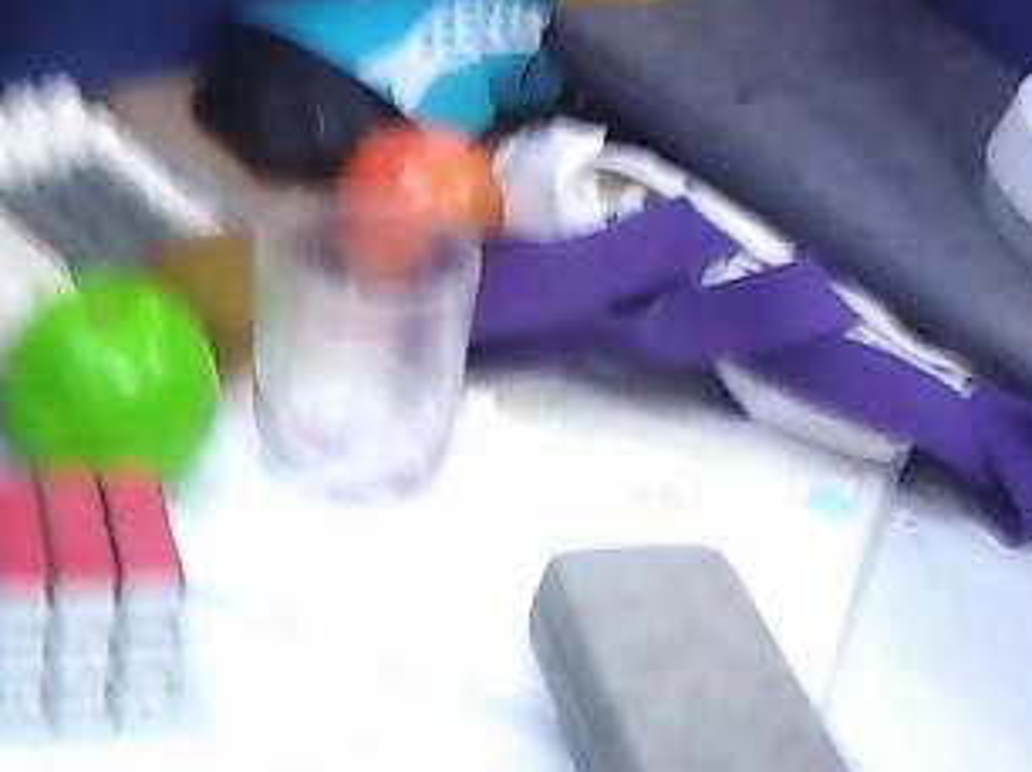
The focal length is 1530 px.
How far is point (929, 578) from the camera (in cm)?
56.7
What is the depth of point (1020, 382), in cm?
60.1
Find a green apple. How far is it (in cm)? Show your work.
Position in the image: (109, 379)
Edges: (7, 358), (218, 380)
Span in the image = √((218 - 7)² + (380 - 358)²) = 212 px
Actual span ≈ 7.5 cm
Depth = focal length · actual span / span in the image = 1530 · 7.5 / 212 = 54.1 cm
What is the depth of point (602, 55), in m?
0.702
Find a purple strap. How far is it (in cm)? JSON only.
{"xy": [618, 291], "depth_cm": 59.5}
